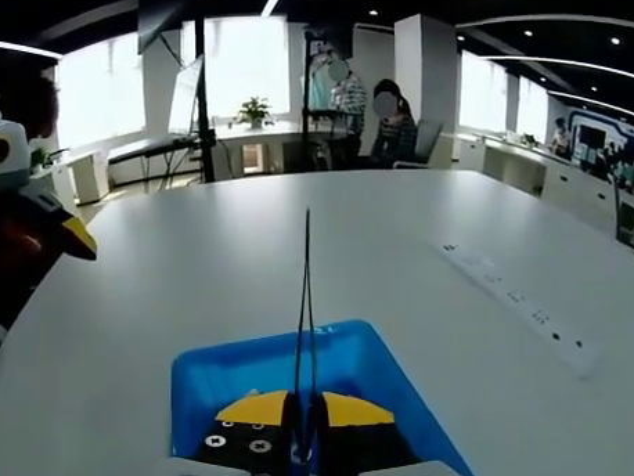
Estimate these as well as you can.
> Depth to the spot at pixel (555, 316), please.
9.4in.
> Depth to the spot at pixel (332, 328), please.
6.8in.
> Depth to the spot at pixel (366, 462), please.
2.3in.
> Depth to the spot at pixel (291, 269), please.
13.1in.
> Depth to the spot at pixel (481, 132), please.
180.8in.
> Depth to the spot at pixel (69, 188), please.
99.2in.
